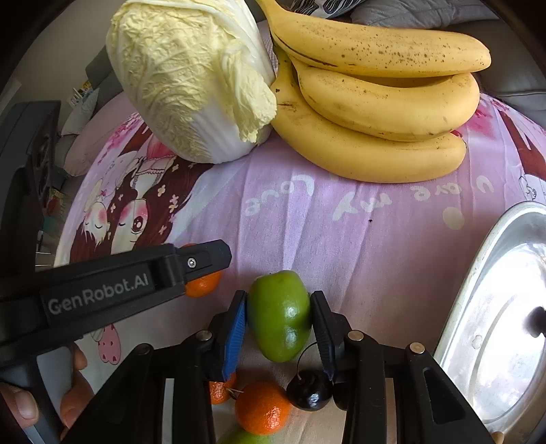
Q: Is the cabbage at pixel <191, 78> out past 6 inches from the camera? Return JSON.
A: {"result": false}
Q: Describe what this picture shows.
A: A black robotic gripper with blue pads holds a green fruit above a lilac patterned cloth, with bananas, a pale cabbage, small orange and dark round items, and a shiny metal dish around it.
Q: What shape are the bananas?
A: They are long and curved.
Q: Work out how far the dark cherry at pixel <309, 389> is from the camera's viewpoint. In inches, please. Return JSON.
A: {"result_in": 3.7}
Q: Say the depth of point <376, 186>. In inches, please. Return JSON.
A: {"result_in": 5.5}
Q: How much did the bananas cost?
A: Can't tell from the photo.
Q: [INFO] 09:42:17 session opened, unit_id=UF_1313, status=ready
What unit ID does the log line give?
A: The unit ID is UF_1313.
